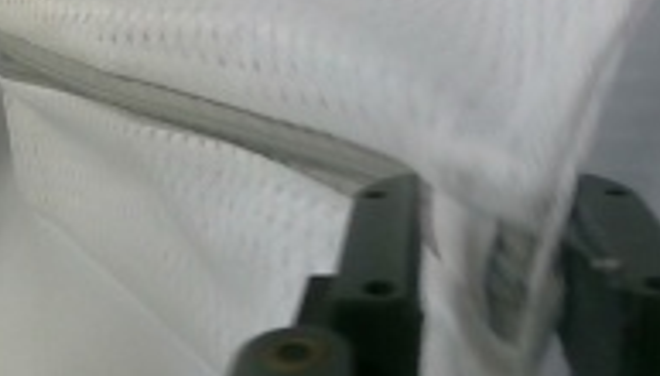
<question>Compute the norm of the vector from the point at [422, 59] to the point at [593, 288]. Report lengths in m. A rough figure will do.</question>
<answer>Just about 0.07 metres.</answer>
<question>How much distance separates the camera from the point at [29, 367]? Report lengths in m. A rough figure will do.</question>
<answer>0.29 metres.</answer>
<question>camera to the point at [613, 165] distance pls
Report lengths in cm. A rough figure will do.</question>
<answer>That's 14 centimetres.</answer>
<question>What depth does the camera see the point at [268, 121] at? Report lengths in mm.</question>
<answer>Estimated at 169 millimetres.</answer>
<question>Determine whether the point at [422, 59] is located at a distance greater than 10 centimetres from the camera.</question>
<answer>yes</answer>
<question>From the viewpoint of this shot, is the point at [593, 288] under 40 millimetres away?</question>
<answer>no</answer>
